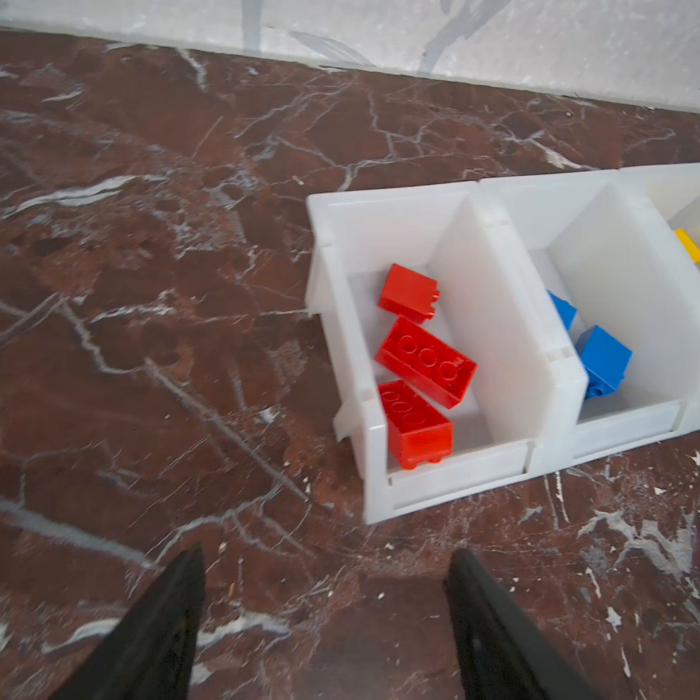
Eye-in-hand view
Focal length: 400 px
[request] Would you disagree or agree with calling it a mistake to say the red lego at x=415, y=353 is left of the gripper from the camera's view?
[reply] agree
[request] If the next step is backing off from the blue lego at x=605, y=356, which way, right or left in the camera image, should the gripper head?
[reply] left
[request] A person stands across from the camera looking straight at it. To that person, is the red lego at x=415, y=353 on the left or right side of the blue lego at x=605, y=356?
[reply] right
